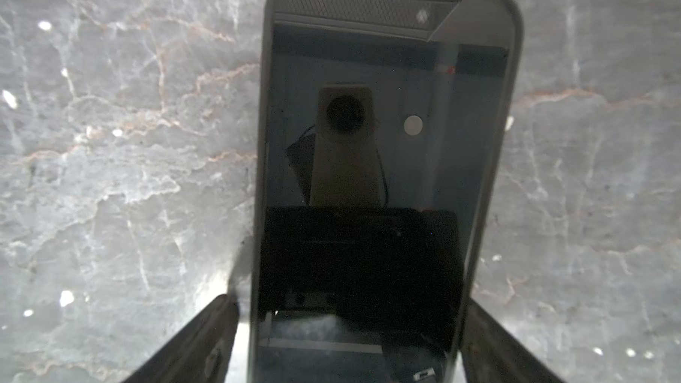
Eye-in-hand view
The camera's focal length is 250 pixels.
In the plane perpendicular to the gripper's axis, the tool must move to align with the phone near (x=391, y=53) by 13 mm to the right and 81 mm up.
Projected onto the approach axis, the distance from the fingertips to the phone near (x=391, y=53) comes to 24 mm.
